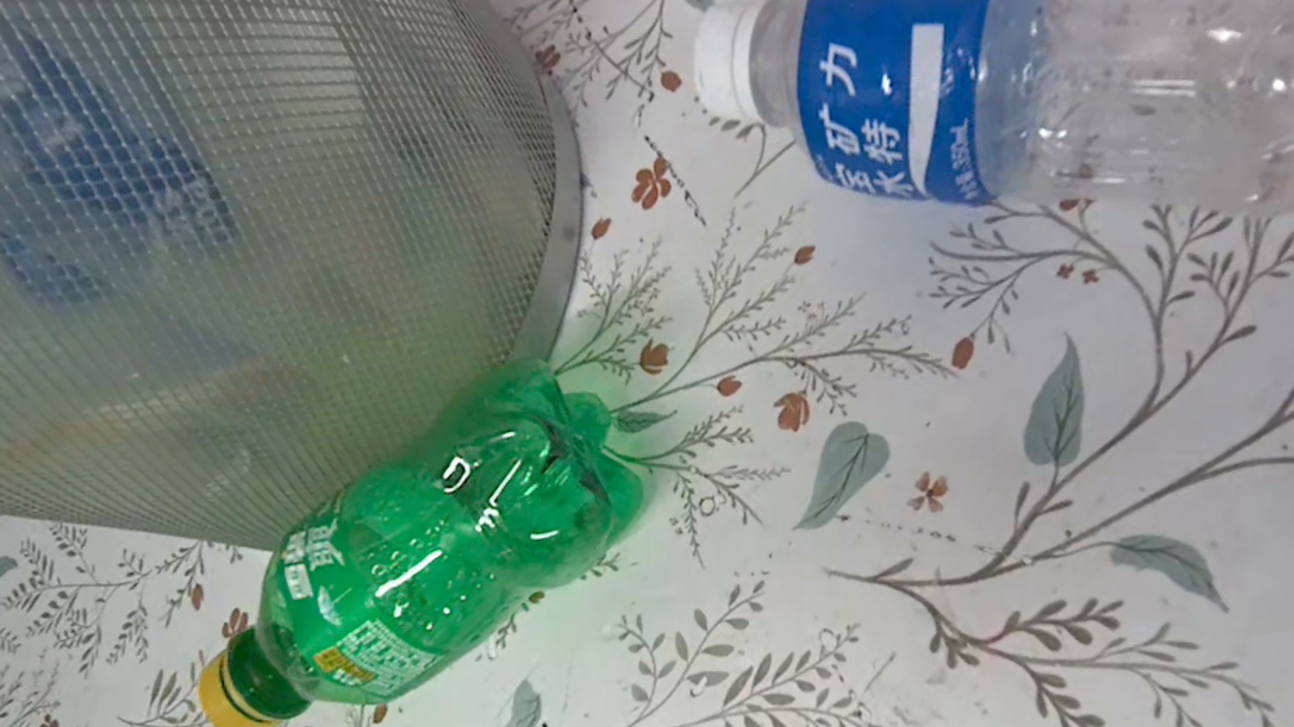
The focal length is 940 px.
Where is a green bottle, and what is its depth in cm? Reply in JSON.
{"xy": [434, 544], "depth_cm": 26.4}
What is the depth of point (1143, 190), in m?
0.248
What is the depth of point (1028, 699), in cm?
23.5
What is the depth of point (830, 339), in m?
0.283
